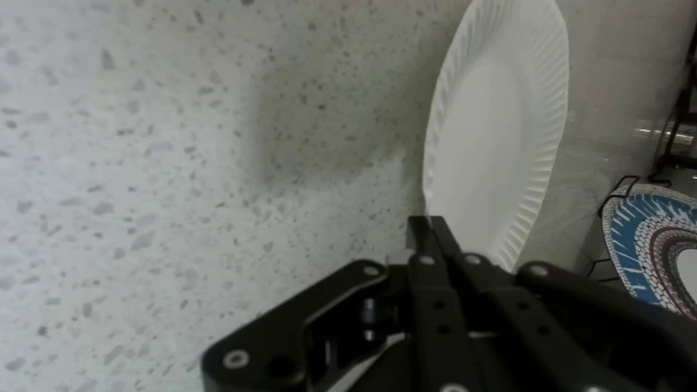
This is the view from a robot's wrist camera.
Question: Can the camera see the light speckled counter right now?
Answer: yes

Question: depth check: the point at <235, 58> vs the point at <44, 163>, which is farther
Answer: the point at <235, 58>

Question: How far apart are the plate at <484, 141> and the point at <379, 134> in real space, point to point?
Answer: approx. 9.6 cm

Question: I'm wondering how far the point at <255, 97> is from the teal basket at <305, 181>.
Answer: not in the image

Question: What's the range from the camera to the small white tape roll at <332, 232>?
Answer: not in frame

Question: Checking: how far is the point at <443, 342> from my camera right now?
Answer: approx. 8.2 cm

